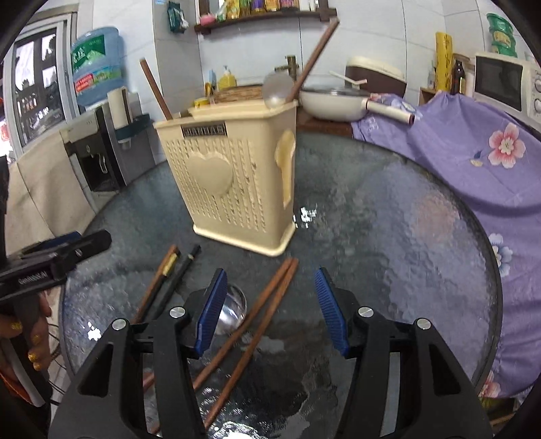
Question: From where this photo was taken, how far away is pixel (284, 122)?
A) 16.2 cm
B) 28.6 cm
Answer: A

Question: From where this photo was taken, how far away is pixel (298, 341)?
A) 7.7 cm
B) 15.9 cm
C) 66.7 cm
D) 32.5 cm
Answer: B

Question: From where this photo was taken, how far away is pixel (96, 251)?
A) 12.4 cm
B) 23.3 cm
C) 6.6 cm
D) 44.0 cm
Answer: A

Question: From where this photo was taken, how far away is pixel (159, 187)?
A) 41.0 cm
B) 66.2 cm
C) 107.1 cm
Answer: A

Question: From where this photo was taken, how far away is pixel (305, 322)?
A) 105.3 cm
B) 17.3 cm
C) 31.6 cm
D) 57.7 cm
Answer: B

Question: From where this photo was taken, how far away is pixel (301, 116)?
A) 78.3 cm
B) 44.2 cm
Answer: A

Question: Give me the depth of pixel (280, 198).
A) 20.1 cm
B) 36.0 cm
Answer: A

